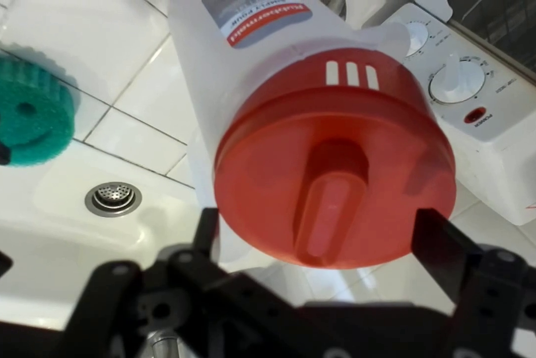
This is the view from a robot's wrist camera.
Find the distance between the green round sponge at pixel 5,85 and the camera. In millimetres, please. ~300 mm
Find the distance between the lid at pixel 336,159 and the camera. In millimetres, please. ~155 mm
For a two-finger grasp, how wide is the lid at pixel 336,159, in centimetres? ~11.3 cm
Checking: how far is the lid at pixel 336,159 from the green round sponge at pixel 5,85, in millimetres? ~287 mm
